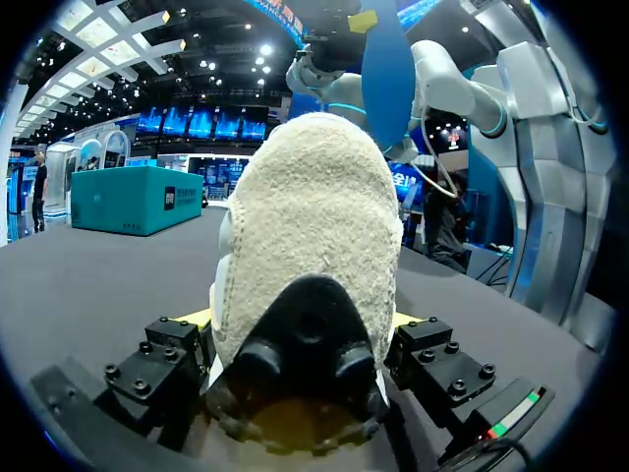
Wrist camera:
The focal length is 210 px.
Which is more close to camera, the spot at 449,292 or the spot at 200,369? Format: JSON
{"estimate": "spot at 200,369"}
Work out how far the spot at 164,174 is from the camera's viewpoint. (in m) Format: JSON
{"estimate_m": 0.360}
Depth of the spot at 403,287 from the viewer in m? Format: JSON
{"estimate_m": 0.245}
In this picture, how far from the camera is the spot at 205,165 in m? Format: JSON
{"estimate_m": 4.917}
